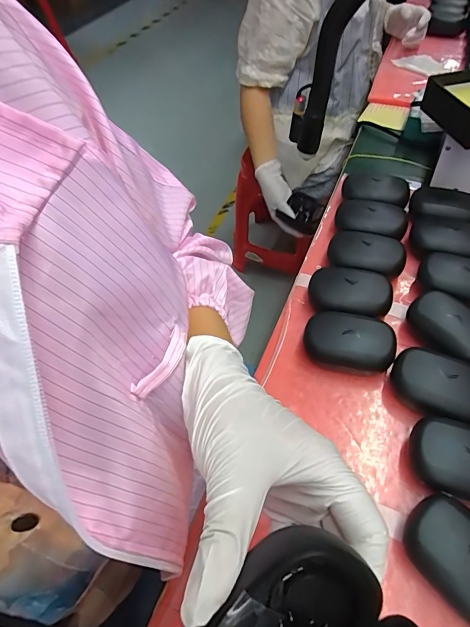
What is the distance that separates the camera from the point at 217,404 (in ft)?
0.657

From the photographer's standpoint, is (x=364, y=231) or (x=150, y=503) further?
(x=364, y=231)

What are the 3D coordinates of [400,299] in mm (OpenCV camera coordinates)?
(184, -15, 407)

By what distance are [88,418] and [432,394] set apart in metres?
0.269

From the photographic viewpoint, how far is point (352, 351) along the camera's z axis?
34.5cm

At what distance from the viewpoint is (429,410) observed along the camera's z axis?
316mm

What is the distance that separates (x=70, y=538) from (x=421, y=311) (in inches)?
12.91

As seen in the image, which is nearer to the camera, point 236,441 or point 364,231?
point 236,441

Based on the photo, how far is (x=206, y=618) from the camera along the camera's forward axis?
13.6 cm

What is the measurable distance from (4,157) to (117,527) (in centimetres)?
17.3

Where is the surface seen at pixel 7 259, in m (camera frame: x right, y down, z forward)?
(-0.077, -0.019, 0.140)

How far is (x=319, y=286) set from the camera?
1.300 feet

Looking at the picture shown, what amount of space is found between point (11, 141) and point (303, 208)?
0.686 metres

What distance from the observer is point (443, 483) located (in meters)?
0.274

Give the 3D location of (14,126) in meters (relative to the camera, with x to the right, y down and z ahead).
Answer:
(-0.089, -0.076, 0.167)

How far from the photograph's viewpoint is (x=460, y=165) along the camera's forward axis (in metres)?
0.479

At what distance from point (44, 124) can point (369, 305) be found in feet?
1.006

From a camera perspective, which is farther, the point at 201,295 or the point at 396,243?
the point at 396,243

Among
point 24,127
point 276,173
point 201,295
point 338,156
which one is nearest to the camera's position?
point 24,127

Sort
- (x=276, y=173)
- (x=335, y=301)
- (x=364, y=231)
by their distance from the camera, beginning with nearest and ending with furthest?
(x=335, y=301)
(x=364, y=231)
(x=276, y=173)

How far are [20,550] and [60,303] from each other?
12.2 cm

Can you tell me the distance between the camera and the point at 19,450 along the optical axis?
148 mm

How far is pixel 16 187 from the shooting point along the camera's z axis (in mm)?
168
